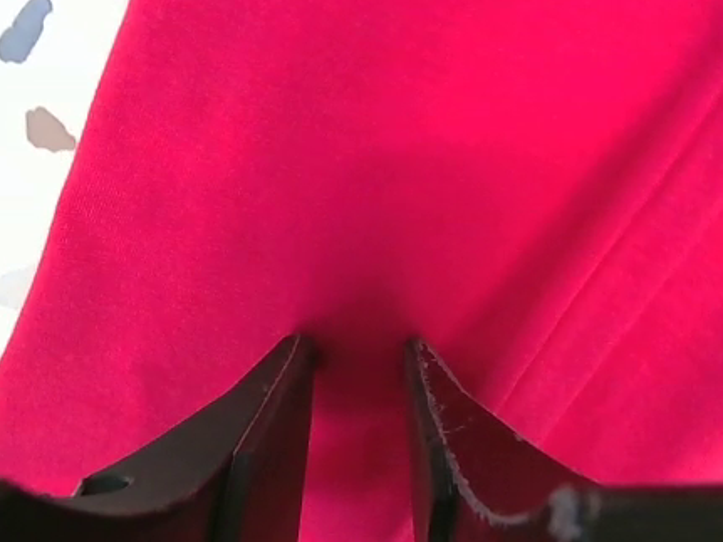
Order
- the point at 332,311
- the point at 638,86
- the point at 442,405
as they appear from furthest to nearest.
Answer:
the point at 332,311
the point at 638,86
the point at 442,405

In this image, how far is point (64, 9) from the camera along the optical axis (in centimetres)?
12.3

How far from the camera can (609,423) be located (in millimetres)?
146

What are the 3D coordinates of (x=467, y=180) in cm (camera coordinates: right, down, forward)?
(2.2, -1.8, 13.2)

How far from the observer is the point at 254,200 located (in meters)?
0.136

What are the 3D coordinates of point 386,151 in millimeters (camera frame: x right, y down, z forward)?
(5, -24, 131)

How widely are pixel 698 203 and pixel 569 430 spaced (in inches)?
2.25

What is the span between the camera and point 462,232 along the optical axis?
0.446 ft

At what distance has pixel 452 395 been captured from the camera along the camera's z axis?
0.106 metres

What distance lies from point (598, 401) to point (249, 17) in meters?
0.110

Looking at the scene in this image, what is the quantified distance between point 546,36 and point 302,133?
0.166ft

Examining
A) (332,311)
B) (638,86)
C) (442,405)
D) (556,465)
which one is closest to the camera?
(556,465)

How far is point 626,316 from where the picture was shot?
0.140 meters

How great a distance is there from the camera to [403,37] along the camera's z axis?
122mm

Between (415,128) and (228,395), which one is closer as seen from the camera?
(228,395)

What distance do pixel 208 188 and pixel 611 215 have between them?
0.273 feet

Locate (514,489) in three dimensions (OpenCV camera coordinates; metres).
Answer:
(0.016, 0.023, 0.069)

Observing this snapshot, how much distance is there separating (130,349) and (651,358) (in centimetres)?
11.6

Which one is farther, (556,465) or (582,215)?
(582,215)

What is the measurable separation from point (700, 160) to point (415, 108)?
0.194 ft

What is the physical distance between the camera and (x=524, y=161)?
5.09 inches

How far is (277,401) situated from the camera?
0.104 meters

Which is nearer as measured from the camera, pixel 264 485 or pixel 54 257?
pixel 264 485
